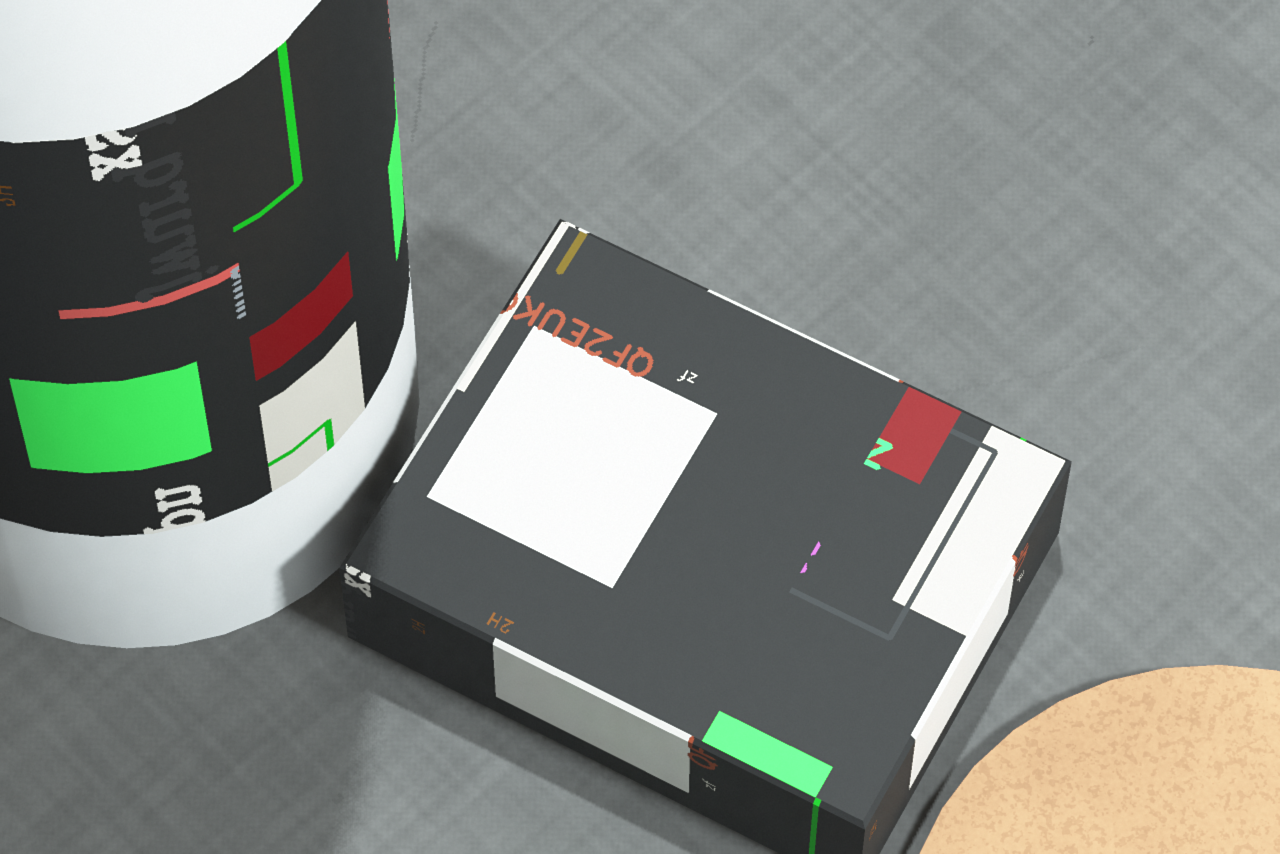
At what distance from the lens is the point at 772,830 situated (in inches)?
28.70

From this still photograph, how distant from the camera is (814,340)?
74.7 centimetres

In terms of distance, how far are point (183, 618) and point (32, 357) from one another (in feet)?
0.289

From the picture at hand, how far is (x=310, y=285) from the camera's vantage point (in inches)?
26.68

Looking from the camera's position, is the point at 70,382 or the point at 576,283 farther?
the point at 576,283

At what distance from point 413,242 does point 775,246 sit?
0.193 feet

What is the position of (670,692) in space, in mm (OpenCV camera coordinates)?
(5, 40, 719)

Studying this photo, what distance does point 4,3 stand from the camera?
1.919 feet

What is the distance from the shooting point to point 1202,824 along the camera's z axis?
734mm

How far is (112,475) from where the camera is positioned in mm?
699

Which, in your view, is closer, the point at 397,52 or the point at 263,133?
the point at 263,133

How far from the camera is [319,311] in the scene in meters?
0.686

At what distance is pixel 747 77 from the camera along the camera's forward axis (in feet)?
2.623

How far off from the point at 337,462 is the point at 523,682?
44mm

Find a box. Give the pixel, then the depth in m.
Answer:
[704, 549], 0.730 m

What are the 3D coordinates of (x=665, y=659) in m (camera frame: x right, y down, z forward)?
(0.004, 0.035, 0.722)

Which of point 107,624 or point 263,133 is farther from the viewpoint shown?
point 107,624

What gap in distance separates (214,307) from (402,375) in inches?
3.25
